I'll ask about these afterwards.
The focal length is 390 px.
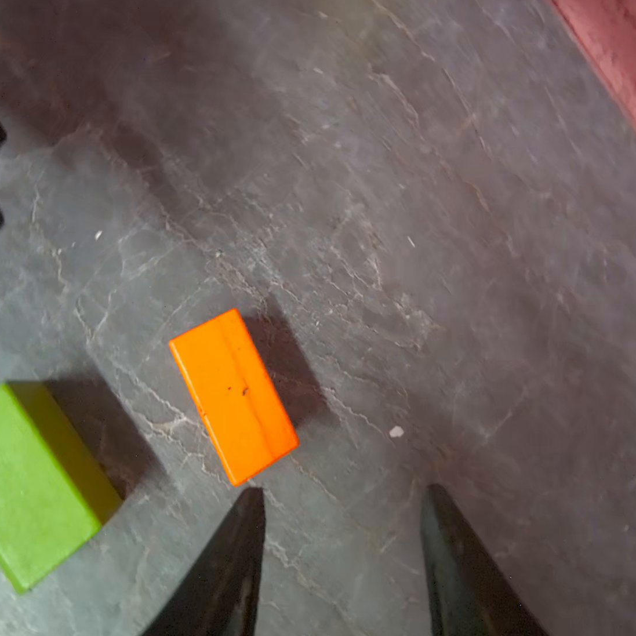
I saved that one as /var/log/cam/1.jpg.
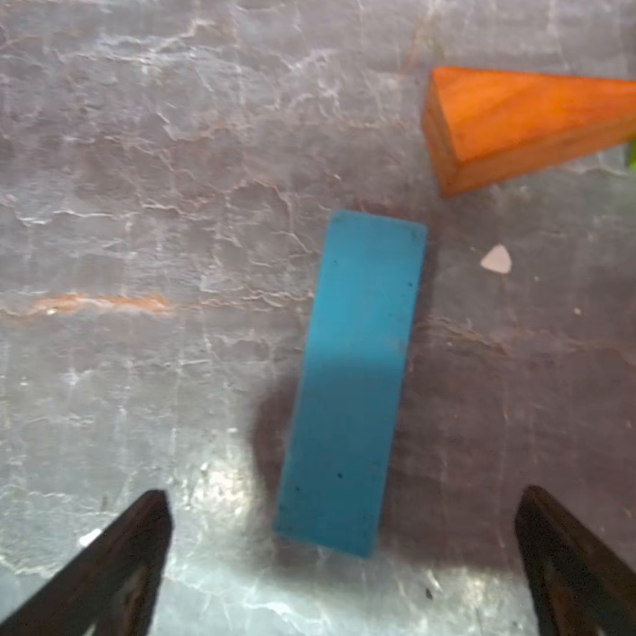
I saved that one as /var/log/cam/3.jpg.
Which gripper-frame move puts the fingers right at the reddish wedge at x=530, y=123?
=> Right by 5 cm, up by 8 cm and forward by 4 cm
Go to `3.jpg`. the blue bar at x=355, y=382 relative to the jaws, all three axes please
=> Right by 0 cm, up by 2 cm and forward by 3 cm
